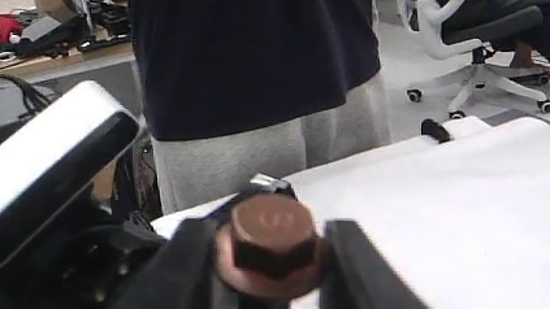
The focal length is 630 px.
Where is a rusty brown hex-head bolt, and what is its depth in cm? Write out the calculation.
Location: (275, 231)
Edges: (233, 238), (317, 235)
Size in pixels = √((317 - 233)² + (238 - 235)²) = 84 px
Actual size ≈ 1.3 cm
Depth = focal length · actual size / size in pixels = 630 · 1.3 / 84 = 9.8 cm
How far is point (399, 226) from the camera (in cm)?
67.7
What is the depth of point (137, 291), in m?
0.088
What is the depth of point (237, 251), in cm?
10.1
